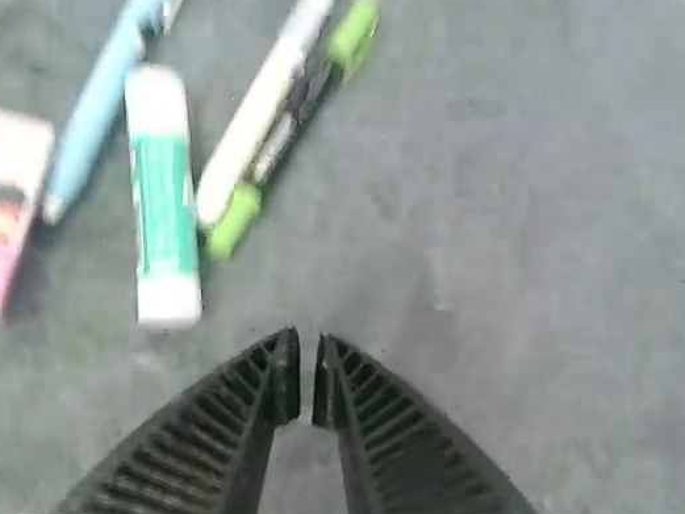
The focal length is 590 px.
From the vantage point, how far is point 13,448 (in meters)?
0.169

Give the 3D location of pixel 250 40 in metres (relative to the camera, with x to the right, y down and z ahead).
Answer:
(-0.039, -0.093, 0.253)

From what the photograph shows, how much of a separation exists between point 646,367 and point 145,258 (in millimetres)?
226

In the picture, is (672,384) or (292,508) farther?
(672,384)

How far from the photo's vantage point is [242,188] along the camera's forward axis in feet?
0.696

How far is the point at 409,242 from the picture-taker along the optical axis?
9.66 inches

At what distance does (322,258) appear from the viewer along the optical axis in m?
0.227

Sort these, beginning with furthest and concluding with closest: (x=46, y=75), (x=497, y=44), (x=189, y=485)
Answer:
(x=497, y=44) > (x=46, y=75) > (x=189, y=485)

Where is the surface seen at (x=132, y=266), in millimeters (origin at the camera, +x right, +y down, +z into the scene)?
(-70, 3, 200)

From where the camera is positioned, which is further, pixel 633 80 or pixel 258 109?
pixel 633 80

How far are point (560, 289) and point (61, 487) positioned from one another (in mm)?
210

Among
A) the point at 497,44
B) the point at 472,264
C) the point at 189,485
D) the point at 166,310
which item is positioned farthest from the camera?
the point at 497,44

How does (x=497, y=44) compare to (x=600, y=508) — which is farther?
(x=497, y=44)

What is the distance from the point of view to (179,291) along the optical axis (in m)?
0.187

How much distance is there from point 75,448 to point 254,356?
3.40 inches

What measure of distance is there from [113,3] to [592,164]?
23.4 cm

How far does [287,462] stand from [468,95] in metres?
0.190

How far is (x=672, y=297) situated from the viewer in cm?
28.9

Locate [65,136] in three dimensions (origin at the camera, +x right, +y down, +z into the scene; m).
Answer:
(-0.093, -0.041, 0.201)

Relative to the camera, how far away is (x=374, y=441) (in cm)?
9.8

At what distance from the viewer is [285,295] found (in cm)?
21.7

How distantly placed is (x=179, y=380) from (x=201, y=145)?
0.292 ft

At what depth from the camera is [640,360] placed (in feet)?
0.900
